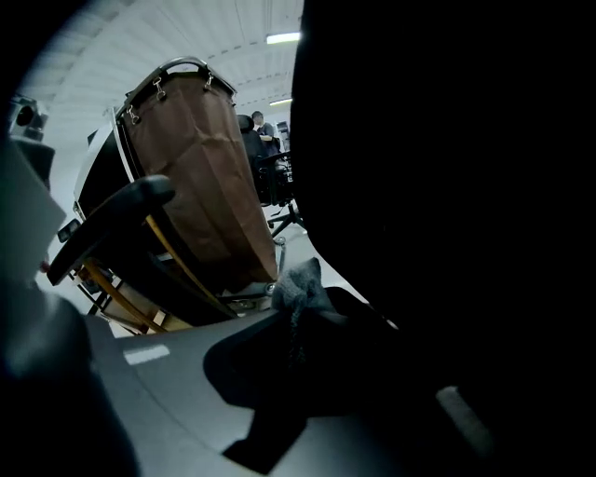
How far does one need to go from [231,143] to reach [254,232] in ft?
1.209

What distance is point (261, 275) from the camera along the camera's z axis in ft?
2.114

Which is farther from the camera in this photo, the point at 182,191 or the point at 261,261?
the point at 261,261

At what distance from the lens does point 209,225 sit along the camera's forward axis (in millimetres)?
459

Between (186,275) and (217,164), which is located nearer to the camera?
(217,164)

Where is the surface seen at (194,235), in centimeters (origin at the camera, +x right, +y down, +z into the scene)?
(-39.0, -1.2, 45.3)

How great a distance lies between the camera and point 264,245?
675 millimetres

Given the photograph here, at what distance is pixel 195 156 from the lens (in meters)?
0.319

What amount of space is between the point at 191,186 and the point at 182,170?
0.057m

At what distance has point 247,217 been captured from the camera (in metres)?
0.544

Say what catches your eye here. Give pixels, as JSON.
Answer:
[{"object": "grey cloth", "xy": [298, 280]}]

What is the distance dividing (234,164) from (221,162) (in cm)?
7.7

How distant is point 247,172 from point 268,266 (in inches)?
17.78

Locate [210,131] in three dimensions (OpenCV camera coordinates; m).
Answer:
(-0.273, -0.330, 0.331)

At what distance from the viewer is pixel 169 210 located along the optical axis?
0.374 m

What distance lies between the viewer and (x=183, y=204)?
0.386 metres

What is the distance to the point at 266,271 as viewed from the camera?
25.16 inches
